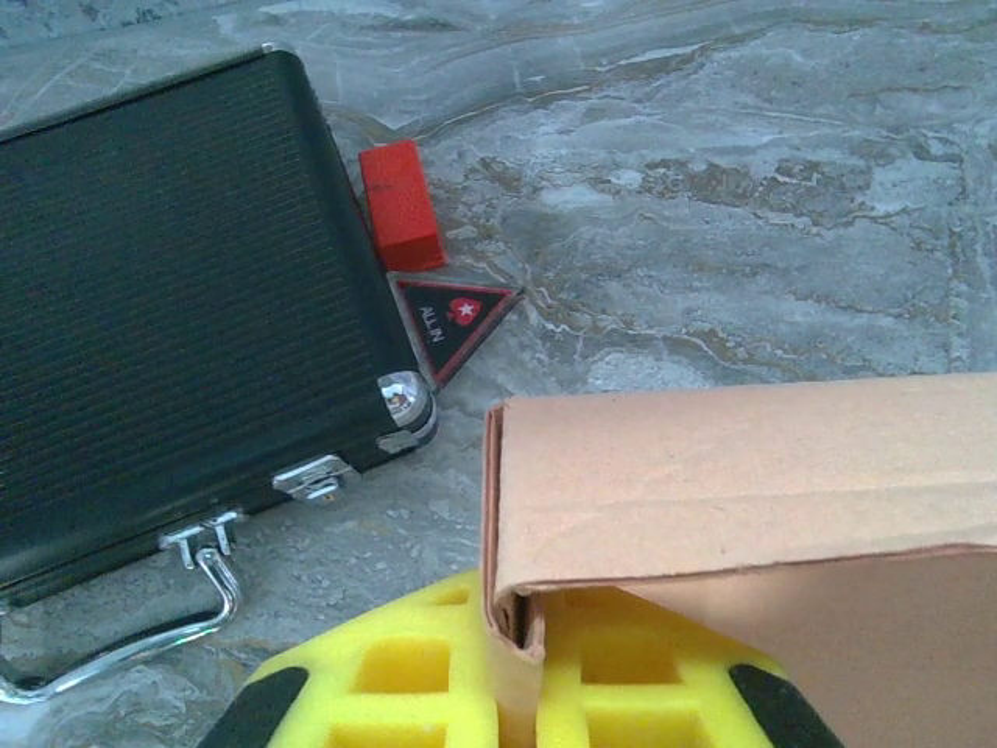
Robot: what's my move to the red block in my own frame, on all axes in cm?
5.3 left; 1.3 up; 22.6 forward

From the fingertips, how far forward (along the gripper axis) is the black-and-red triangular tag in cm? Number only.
21.1

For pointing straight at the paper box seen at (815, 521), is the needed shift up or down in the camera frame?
up

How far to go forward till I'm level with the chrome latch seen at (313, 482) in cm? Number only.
12.8

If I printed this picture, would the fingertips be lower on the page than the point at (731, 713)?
no

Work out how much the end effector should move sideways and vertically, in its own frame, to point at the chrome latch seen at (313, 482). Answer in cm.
7.8 left; 6.9 down

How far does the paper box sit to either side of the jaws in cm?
3.3 right

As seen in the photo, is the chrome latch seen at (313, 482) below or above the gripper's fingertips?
above

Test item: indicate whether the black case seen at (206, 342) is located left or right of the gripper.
left

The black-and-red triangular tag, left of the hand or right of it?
left

